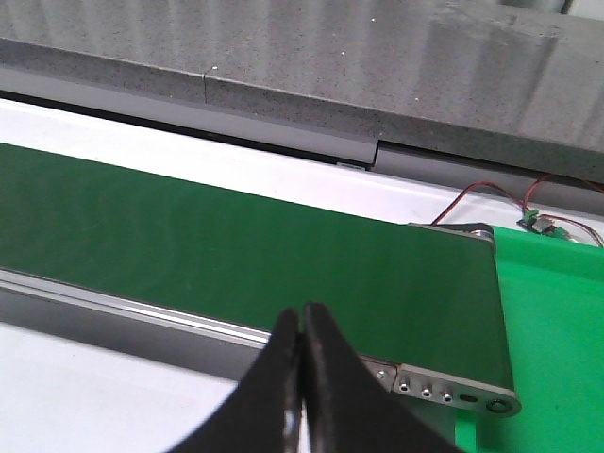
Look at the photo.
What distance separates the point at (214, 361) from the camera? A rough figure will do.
36 cm
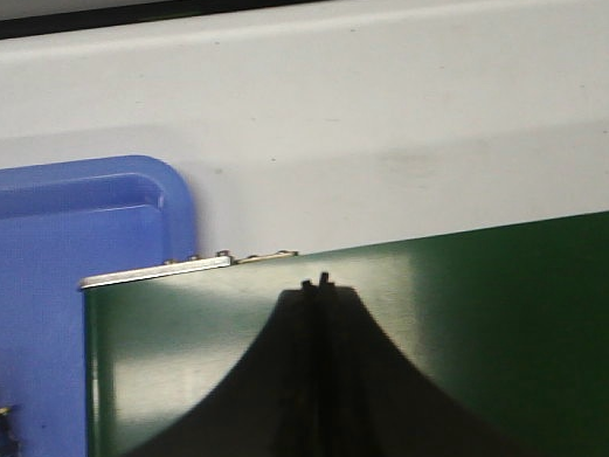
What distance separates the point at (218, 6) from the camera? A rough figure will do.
41 cm
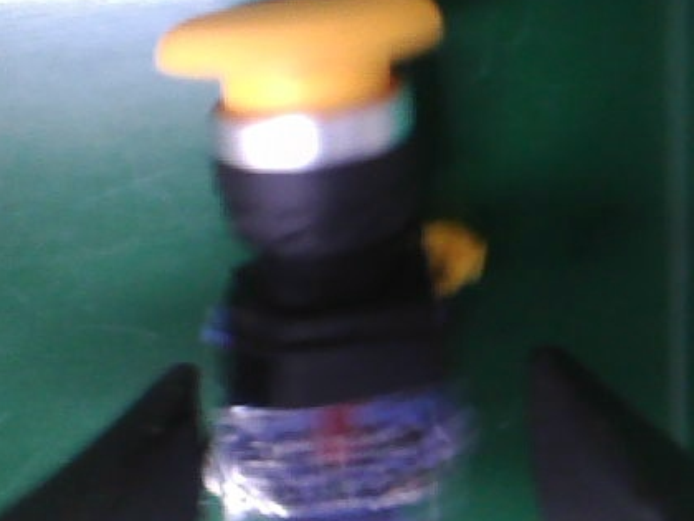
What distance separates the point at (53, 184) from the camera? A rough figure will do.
14 cm
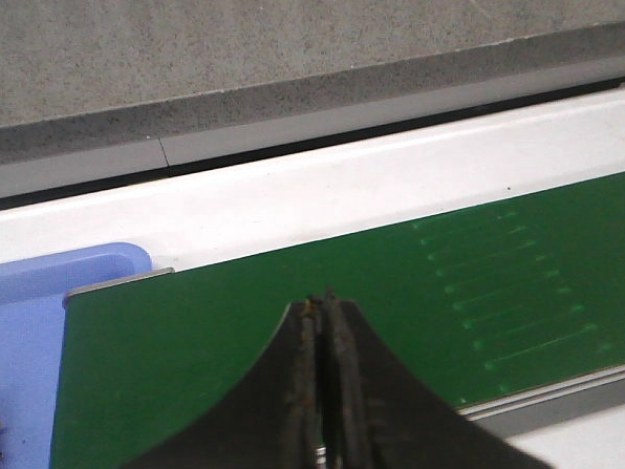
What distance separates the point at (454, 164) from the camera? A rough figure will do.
53 cm
